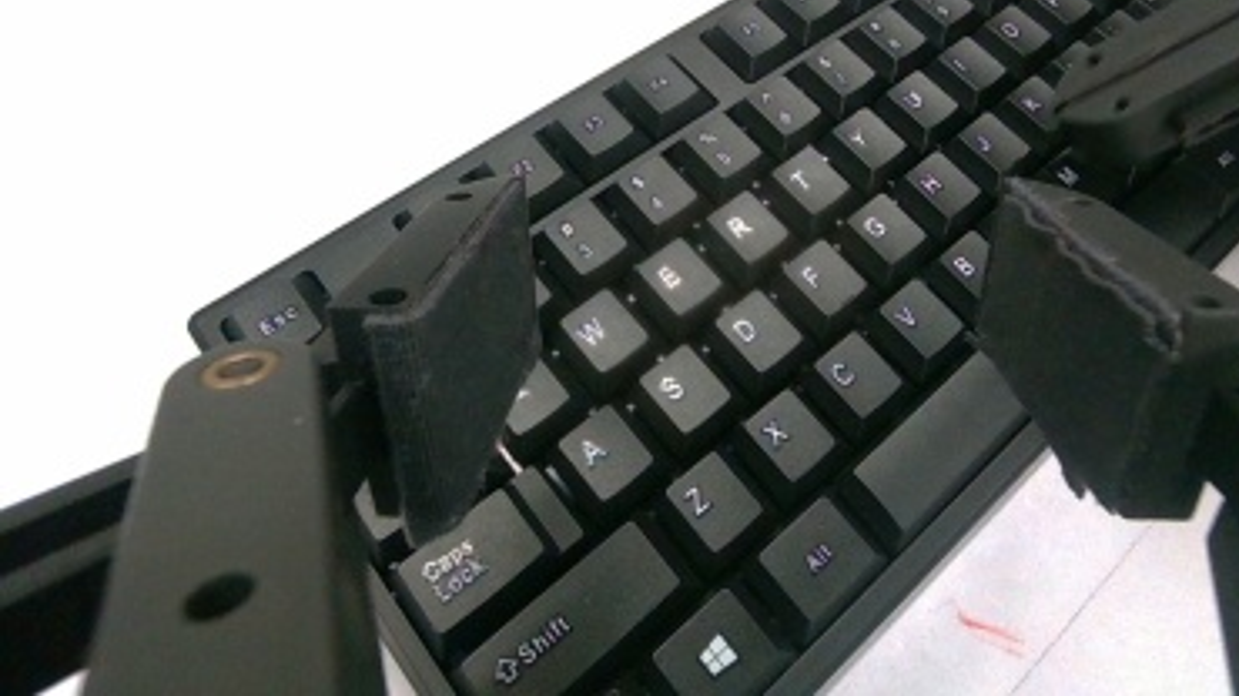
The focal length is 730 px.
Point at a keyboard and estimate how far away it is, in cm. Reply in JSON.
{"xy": [771, 436], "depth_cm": 13.6}
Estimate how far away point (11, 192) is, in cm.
16.8
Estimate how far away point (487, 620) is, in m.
0.12
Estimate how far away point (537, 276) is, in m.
0.15
